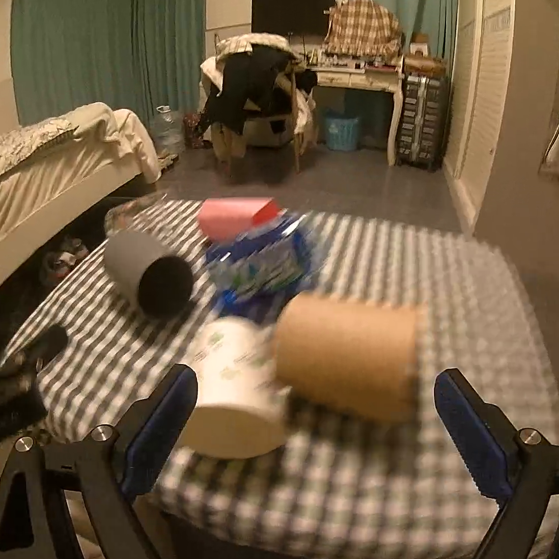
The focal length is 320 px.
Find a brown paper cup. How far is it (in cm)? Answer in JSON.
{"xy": [348, 362], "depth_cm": 18.2}
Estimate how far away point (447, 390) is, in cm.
9.6
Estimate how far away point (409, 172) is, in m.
2.114
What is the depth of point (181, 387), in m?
0.093
